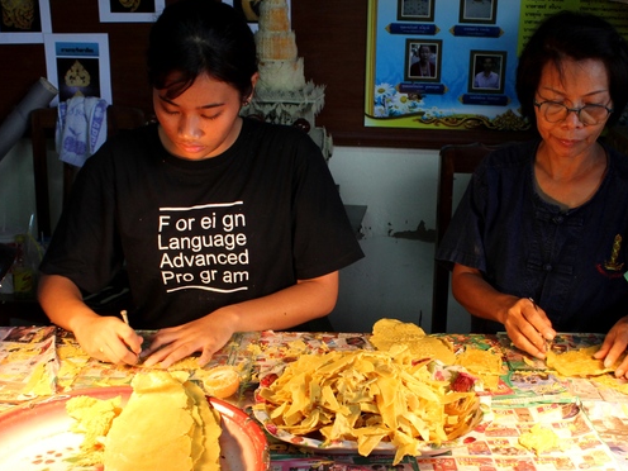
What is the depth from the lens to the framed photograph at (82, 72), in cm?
336.9
